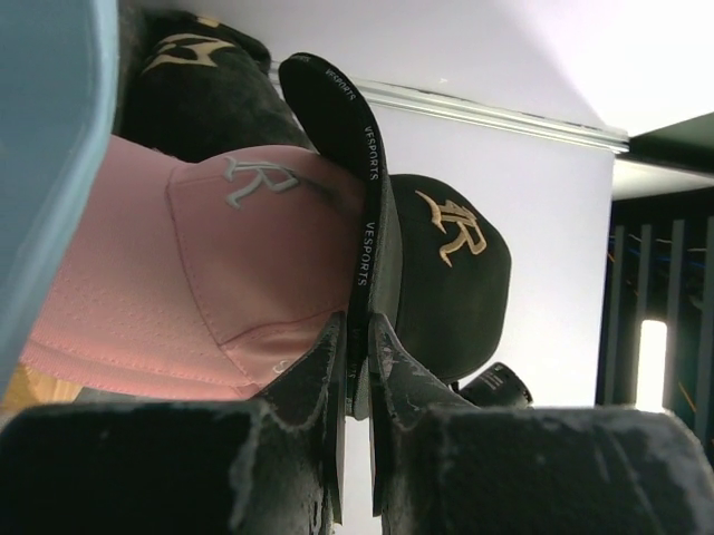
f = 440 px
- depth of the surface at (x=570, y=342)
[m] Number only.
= 0.916
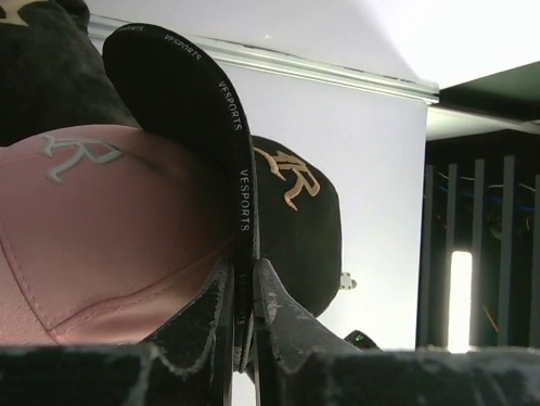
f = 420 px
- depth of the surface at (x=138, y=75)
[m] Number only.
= 0.161
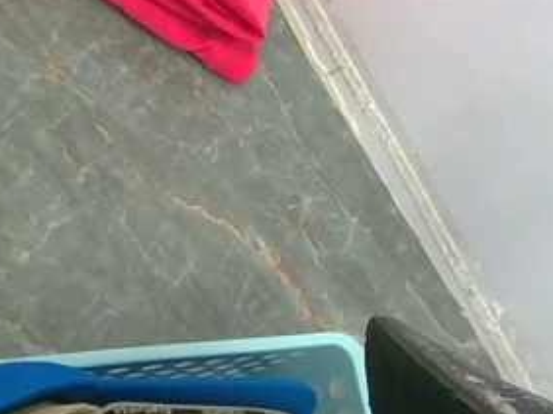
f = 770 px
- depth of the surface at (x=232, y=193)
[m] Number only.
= 0.443
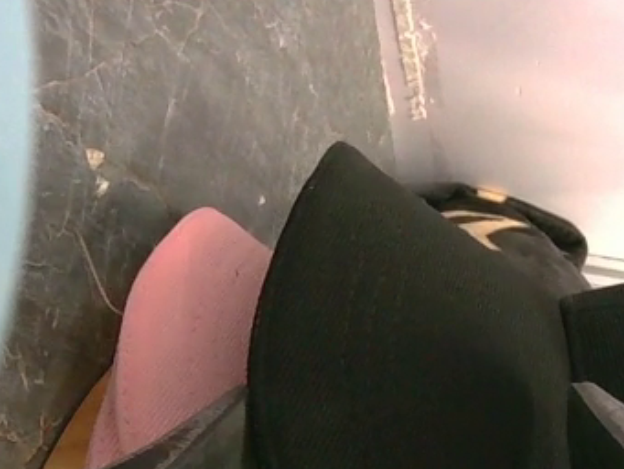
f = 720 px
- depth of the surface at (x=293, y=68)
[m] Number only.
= 0.293
